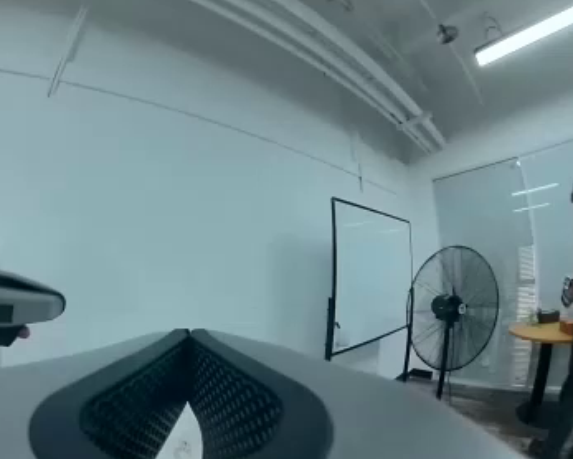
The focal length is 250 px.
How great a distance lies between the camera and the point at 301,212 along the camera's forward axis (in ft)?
5.868

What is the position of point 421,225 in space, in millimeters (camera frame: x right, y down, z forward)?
(1691, -34, 3199)

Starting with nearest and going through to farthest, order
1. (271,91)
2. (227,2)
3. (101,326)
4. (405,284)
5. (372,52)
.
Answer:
1. (101,326)
2. (227,2)
3. (271,91)
4. (405,284)
5. (372,52)

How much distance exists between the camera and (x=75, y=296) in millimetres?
775

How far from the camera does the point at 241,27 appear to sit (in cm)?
174.4

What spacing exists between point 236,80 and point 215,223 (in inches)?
42.01

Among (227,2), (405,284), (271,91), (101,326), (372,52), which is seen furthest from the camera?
(372,52)

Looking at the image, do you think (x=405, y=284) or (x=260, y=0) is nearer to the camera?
(x=260, y=0)

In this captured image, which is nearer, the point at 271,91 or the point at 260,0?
the point at 260,0

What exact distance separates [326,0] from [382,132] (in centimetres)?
173.8

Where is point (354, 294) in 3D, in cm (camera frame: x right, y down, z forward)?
(41.4, 38.6, 156.6)

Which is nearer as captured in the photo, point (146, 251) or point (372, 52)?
point (146, 251)

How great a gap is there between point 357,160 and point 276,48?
1.281 m

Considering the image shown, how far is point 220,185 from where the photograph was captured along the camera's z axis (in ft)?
4.450

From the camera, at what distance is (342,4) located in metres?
1.693

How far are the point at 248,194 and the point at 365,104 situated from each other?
2.286 metres

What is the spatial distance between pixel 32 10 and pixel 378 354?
371.1 cm

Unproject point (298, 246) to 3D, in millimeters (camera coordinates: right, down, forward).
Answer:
(78, 114, 1719)

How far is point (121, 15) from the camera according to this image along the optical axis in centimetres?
102.2

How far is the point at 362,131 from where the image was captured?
8.873 ft

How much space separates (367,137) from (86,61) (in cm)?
268.4

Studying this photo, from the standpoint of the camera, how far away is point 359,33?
6.826 ft

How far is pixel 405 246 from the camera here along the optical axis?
2.218m
